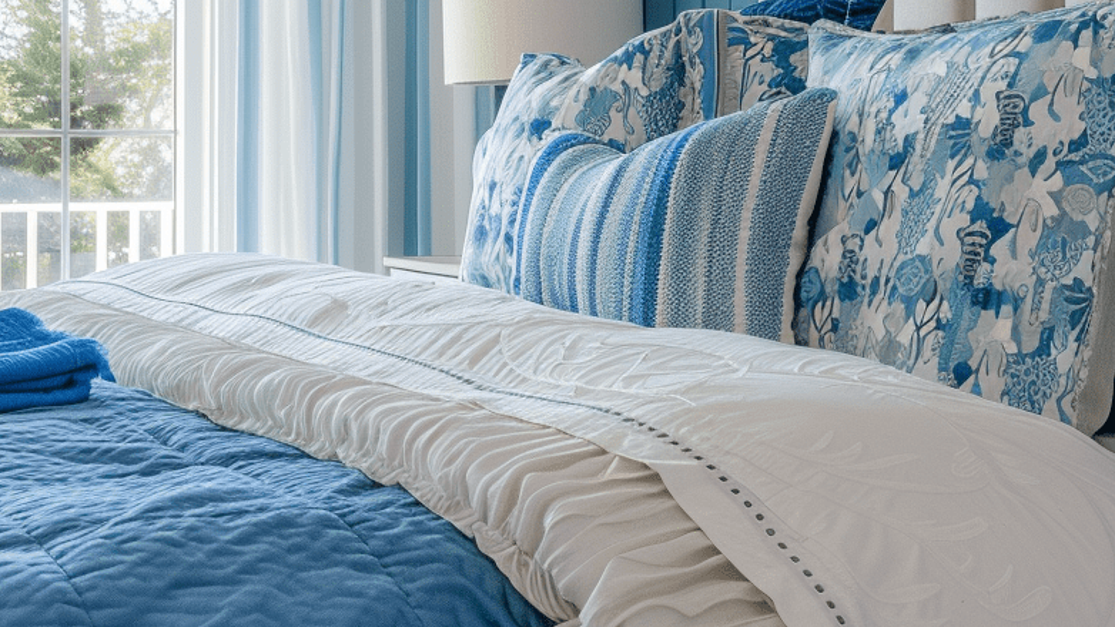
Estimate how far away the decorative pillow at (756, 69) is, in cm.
187.2
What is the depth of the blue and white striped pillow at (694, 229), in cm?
147.9
